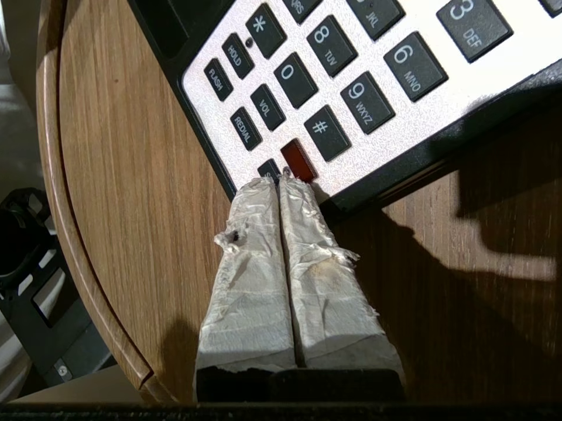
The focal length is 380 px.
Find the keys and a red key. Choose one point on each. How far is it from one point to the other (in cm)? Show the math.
Keys: at (295, 81), depth: about 11.8 cm
Red key: at (299, 160), depth: about 12.5 cm
Gap across the image: about 2.4 cm
Depth gap = 12.5 - 11.8 = 0.7 cm
Straight-line distance = sqrt(gap across the image^2 + depth gap^2) = sqrt(2.4^2 + 0.7^2) = 2.5 cm
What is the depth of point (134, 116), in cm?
22.2
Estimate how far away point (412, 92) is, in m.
0.097
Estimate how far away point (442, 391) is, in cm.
14.6
